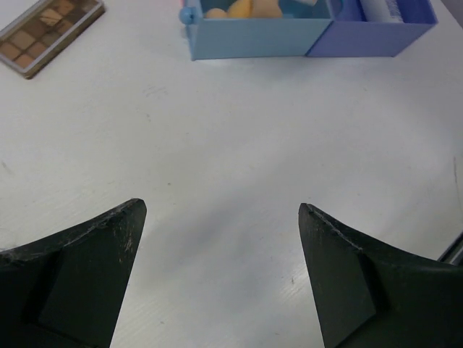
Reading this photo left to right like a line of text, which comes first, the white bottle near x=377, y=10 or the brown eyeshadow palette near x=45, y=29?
the brown eyeshadow palette
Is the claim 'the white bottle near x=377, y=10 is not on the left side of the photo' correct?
yes
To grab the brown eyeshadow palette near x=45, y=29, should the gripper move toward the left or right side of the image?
left
